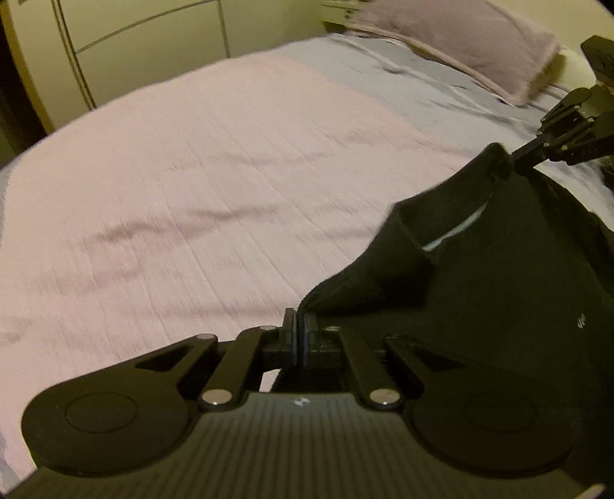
pillow pixel	460,42
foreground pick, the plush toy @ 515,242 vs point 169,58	no plush toy visible
estimated depth of point 146,326	25.1 centimetres
pixel of the pale blue sheet	383,73
the pink blanket @ 200,184 observed depth	36.3 centimetres
